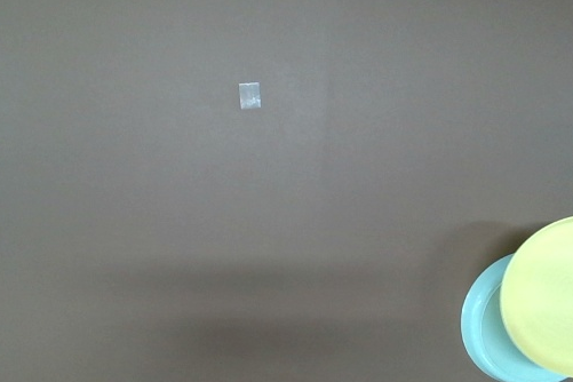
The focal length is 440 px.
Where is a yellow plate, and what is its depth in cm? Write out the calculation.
Pixel: (564, 283)
Endpoints: (563, 220), (563, 374)
Size in the image = 374 - 220 = 154 px
True size: about 17.0 cm
Depth = focal length * true size / size in the image = 440 * 17.0 / 154 = 48.6 cm
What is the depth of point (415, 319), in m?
0.561
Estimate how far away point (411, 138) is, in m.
0.532
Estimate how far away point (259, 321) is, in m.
0.560
